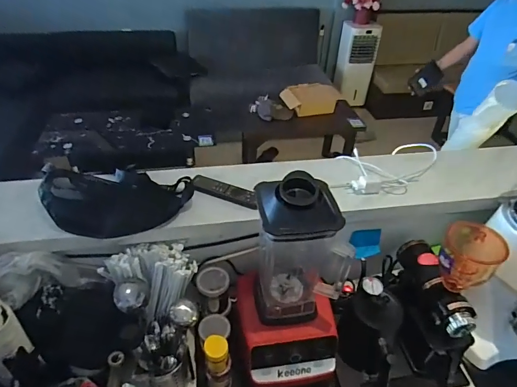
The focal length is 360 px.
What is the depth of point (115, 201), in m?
0.727
